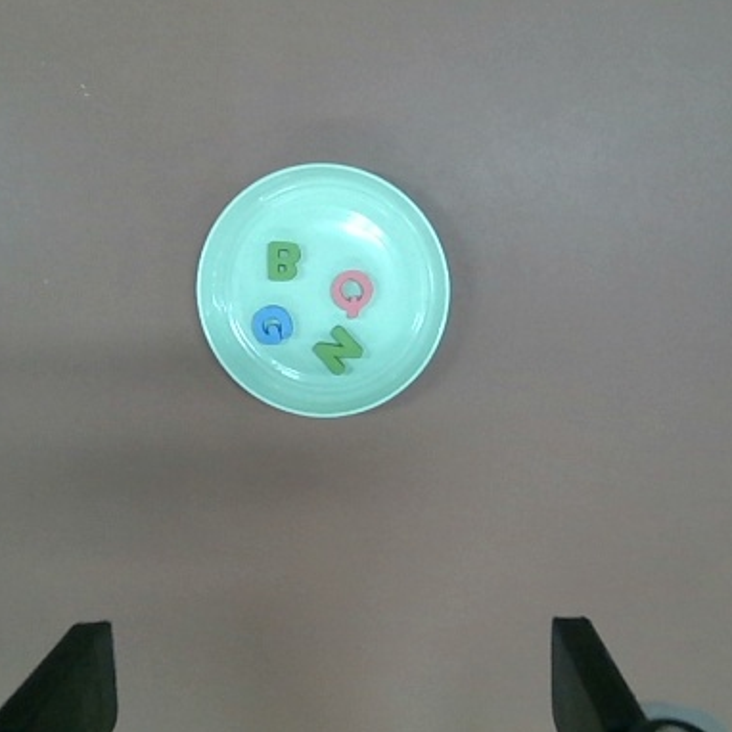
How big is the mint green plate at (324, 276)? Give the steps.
Real span ~ 19.7 cm
Opposite edges: (323, 165), (323, 416)
Apparent span = 416 - 165 = 251 px
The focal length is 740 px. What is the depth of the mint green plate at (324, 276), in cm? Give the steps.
Depth = focal length * real span / apparent span = 740 * 19.7 / 251 = 58.1 cm
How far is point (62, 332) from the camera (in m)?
0.615
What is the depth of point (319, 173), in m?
0.572
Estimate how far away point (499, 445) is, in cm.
62.1
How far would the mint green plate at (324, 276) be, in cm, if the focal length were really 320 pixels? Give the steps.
Depth = focal length * real span / apparent span = 320 * 19.7 / 251 = 25.1 cm
